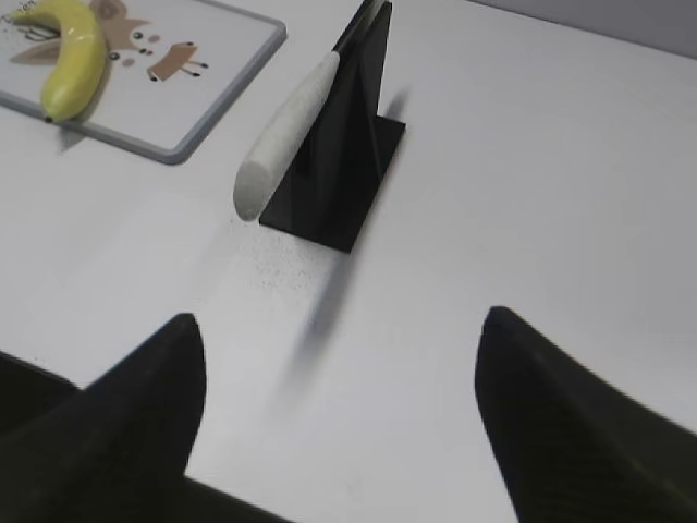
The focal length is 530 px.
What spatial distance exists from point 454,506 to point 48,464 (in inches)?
11.71

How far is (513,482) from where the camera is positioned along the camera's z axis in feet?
0.337

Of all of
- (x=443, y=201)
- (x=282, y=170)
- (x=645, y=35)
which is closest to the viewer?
(x=282, y=170)

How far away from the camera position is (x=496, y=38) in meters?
0.581

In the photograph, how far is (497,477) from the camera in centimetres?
32.6

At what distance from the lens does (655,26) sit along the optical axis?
574 millimetres

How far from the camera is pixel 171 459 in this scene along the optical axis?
3.91 inches

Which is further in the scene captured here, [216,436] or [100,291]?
[100,291]

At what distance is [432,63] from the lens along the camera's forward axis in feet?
1.808

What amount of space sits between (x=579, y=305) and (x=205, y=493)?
0.285 metres

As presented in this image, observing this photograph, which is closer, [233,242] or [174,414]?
[174,414]

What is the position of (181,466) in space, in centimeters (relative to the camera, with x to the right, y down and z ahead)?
(-3.3, 4.4, 10.5)

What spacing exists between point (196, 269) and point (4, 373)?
0.442 feet

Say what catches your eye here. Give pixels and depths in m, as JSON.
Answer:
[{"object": "knife stand", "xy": [337, 153], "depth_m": 0.389}]

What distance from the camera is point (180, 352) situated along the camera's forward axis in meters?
0.102

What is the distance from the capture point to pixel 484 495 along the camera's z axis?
32.1cm

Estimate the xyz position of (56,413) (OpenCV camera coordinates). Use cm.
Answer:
(-4.4, 2.6, 8.1)

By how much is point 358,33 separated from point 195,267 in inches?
8.01
